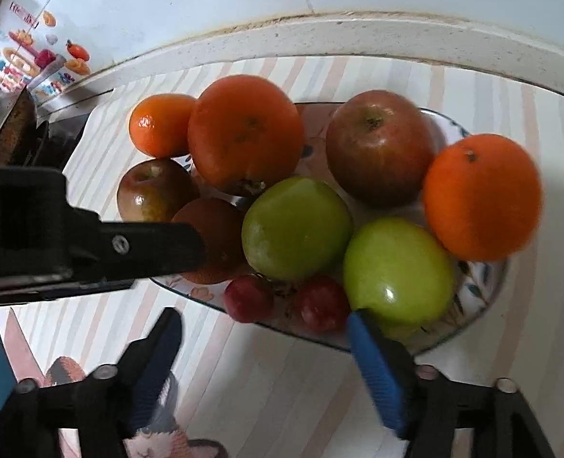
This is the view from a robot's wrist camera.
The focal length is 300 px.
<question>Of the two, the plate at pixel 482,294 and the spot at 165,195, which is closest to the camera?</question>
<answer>the plate at pixel 482,294</answer>
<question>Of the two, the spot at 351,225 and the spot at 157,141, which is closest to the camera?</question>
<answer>the spot at 351,225</answer>
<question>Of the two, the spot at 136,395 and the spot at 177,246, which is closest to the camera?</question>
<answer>the spot at 136,395</answer>
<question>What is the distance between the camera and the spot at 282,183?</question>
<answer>~155 millimeters</answer>
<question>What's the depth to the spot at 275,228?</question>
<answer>~146 millimeters</answer>
